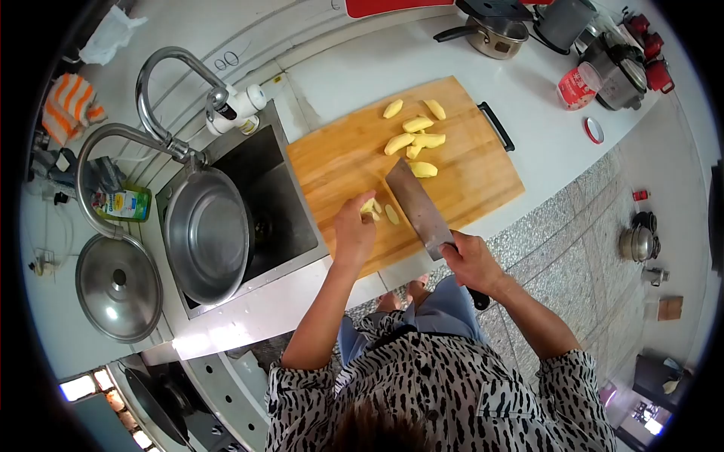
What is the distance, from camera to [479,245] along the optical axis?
0.299 m

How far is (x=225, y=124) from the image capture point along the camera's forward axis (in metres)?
0.400

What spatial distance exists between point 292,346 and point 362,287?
18.5 centimetres

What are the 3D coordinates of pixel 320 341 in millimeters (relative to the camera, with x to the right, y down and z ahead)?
(-74, 166, 279)

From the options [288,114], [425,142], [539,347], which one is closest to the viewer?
[539,347]

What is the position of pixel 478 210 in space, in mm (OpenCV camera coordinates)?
(193, -16, 406)

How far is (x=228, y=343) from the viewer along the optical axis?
1.446 ft

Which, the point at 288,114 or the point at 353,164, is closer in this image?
the point at 353,164

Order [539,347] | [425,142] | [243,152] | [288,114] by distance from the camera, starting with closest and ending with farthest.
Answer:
[539,347] < [425,142] < [288,114] < [243,152]

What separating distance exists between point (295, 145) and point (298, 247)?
322 mm

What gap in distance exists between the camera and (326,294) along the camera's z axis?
0.298m

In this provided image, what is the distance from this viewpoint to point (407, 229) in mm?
410

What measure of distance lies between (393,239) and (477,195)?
179 millimetres

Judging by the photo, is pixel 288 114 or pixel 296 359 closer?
pixel 296 359

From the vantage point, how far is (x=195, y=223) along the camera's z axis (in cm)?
54.8

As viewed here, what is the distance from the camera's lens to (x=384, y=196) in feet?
1.365

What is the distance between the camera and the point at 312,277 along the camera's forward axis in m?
0.437

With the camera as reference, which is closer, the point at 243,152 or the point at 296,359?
the point at 296,359

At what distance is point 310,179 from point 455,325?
401 mm

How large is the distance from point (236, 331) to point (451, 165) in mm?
609

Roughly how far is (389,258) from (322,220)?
137 mm

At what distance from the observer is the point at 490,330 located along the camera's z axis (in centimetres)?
123.9

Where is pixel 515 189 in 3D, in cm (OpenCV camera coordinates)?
(28.3, -6.1, 40.3)
